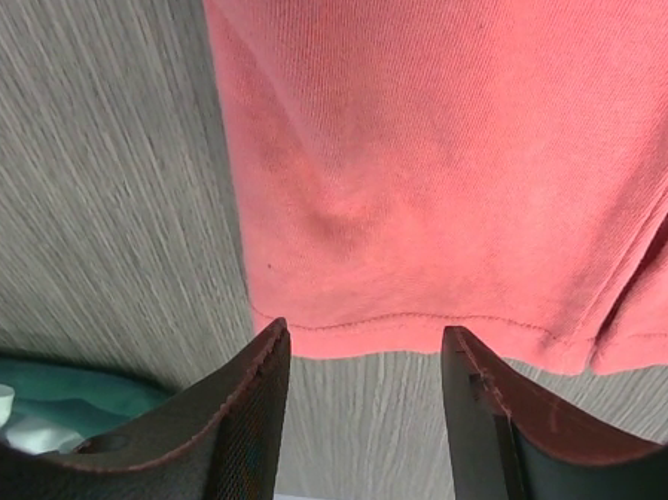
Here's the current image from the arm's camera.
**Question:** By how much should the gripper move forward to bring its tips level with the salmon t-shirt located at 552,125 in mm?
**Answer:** 36 mm

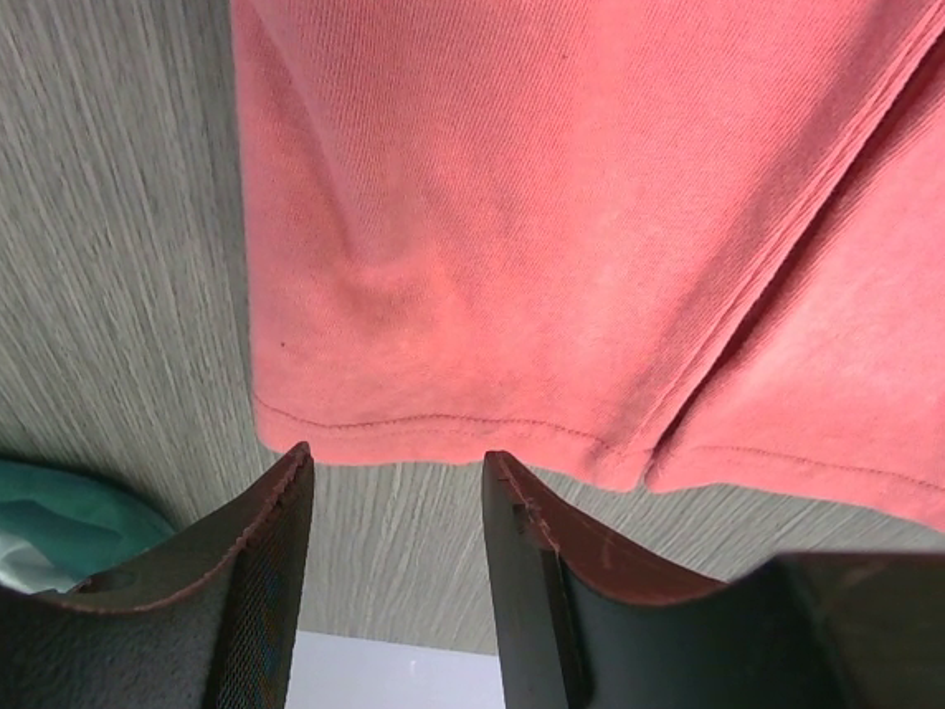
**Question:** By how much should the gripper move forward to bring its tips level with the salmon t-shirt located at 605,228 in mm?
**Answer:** 36 mm

